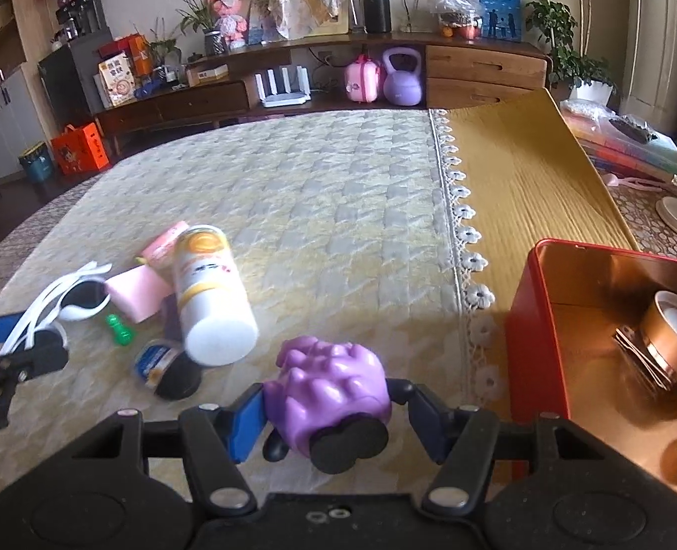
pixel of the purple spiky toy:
<331, 388>
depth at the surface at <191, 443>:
0.070 m
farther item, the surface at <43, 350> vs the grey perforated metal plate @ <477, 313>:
grey perforated metal plate not visible
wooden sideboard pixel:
<329, 79>
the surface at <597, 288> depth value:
0.201 m
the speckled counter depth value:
not visible
